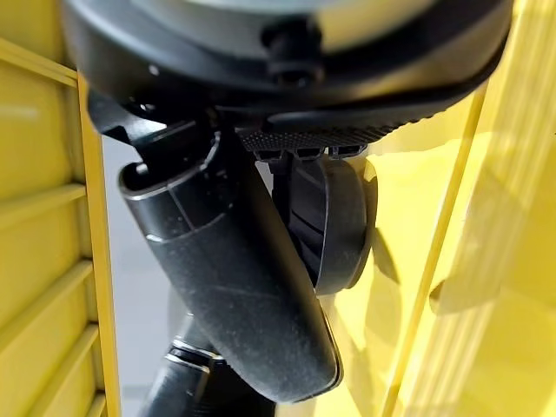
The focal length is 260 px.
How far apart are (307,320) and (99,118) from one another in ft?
0.242

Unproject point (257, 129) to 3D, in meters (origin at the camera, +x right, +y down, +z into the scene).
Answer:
(-0.005, -0.021, 0.063)

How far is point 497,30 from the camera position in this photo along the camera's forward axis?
0.154 ft

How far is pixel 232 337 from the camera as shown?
0.235 ft

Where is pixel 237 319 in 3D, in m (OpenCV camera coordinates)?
(-0.011, 0.027, 0.069)

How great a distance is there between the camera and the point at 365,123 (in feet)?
0.207

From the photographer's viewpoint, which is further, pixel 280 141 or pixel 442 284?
pixel 442 284

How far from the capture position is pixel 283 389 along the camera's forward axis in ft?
0.271

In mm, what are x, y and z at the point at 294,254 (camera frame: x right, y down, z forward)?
(5, 11, 74)

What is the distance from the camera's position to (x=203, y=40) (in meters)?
0.043

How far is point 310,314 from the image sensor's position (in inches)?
3.03

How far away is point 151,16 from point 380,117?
0.048 meters

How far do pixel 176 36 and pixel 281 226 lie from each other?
0.046m

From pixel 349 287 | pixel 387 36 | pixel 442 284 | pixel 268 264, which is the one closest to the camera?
pixel 387 36

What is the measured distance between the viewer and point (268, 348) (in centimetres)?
7.5

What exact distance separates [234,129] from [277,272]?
0.120 ft

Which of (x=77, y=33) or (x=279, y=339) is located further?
(x=279, y=339)

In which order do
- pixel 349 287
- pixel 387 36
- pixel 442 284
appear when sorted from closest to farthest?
pixel 387 36 → pixel 442 284 → pixel 349 287

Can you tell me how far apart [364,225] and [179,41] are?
0.200 m

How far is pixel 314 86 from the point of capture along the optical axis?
1.86 inches

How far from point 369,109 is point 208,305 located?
0.059 meters

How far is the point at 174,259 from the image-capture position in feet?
0.198
